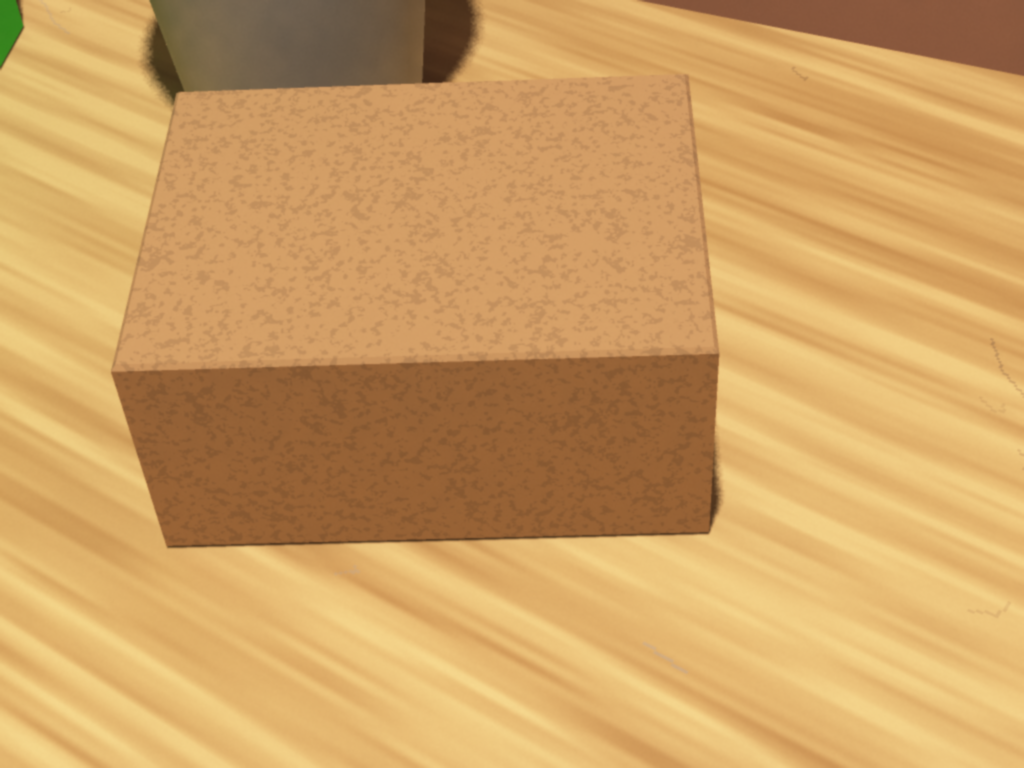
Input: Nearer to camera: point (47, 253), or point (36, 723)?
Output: point (36, 723)
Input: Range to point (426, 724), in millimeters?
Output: roughly 274 millimeters
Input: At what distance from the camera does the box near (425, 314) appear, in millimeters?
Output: roughly 273 millimeters
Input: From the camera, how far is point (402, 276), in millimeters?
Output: roughly 280 millimeters
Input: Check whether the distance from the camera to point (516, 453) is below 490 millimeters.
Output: yes
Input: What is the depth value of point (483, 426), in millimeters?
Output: roughly 278 millimeters
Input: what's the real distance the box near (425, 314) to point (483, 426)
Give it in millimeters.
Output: roughly 21 millimeters
